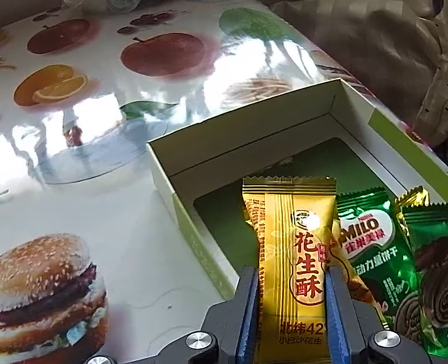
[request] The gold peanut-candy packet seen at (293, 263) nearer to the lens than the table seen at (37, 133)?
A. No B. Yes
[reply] B.
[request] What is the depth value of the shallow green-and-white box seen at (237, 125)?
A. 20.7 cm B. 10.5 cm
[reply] A.
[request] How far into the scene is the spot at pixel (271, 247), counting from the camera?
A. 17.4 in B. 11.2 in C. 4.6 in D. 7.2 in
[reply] C.
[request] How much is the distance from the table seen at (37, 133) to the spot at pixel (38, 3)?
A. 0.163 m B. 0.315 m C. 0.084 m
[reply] B.
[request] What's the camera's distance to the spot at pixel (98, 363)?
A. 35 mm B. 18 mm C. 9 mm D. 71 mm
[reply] D.
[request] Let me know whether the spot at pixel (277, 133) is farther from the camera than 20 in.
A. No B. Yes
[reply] A.
